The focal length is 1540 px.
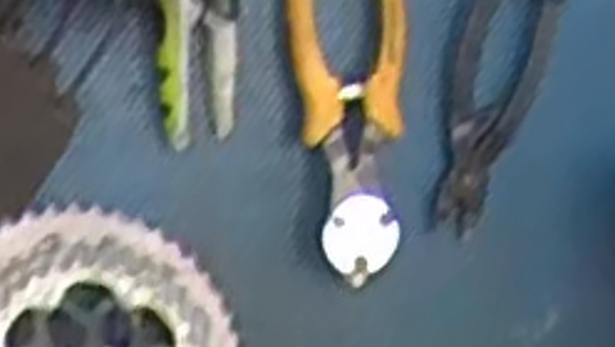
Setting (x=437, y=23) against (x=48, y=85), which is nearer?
(x=48, y=85)

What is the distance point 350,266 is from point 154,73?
0.14 meters

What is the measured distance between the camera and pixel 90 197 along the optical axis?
0.79m

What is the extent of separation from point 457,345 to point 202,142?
0.597ft

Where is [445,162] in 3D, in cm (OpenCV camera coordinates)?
(7.5, -0.6, 83.5)

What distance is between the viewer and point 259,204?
81.7cm

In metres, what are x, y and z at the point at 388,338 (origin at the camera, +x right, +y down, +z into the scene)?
(0.044, 0.090, 0.838)

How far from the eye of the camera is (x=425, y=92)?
2.698 feet

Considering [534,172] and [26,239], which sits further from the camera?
[534,172]

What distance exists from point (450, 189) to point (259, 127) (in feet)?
0.37

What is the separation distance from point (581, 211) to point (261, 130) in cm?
18.1

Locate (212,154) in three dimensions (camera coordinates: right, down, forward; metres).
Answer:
(-0.049, -0.009, 0.805)

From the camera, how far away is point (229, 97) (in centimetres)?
79.2

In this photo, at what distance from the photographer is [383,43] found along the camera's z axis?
0.80 m

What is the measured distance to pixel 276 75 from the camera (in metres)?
0.80

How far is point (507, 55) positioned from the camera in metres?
0.83

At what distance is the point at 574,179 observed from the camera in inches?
32.74

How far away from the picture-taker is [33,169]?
29.46 inches

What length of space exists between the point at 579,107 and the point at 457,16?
0.272 feet

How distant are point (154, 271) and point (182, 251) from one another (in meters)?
0.02

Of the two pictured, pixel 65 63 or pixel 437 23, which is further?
pixel 437 23
